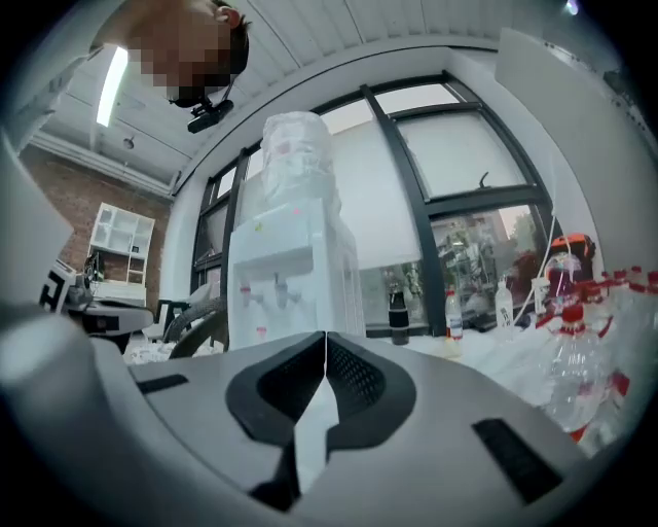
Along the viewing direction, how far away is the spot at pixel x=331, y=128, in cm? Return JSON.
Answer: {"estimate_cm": 126.4}
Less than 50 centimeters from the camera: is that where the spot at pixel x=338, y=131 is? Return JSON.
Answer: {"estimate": false}
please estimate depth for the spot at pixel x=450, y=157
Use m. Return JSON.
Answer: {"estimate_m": 0.753}
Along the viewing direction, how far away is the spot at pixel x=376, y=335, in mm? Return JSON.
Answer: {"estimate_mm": 821}
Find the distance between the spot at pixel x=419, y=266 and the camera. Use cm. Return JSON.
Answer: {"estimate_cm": 79.9}
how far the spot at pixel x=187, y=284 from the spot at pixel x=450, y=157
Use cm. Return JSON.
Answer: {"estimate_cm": 304.3}
